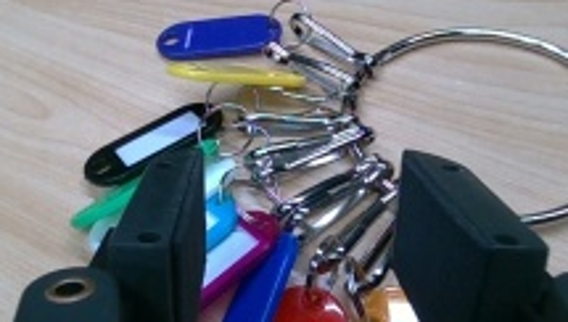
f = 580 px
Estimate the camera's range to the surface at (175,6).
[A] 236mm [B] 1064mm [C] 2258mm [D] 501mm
[A]
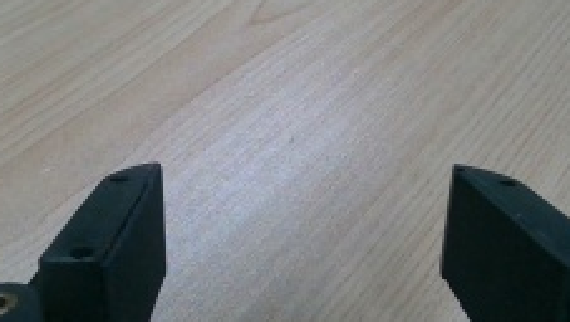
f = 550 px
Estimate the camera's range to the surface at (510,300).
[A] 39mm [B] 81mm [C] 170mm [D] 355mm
[B]
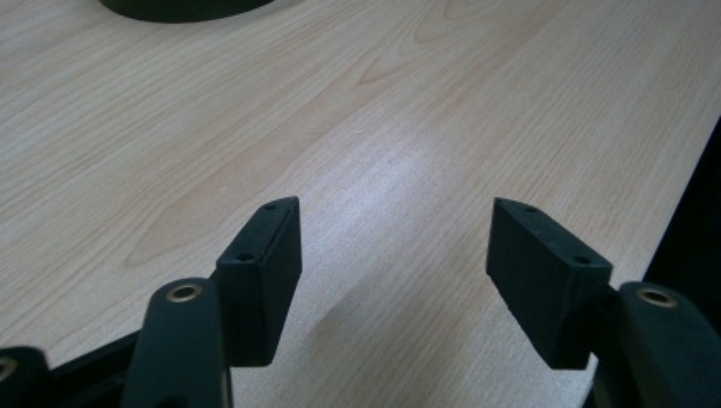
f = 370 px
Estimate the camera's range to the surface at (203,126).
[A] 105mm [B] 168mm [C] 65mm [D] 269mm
[B]
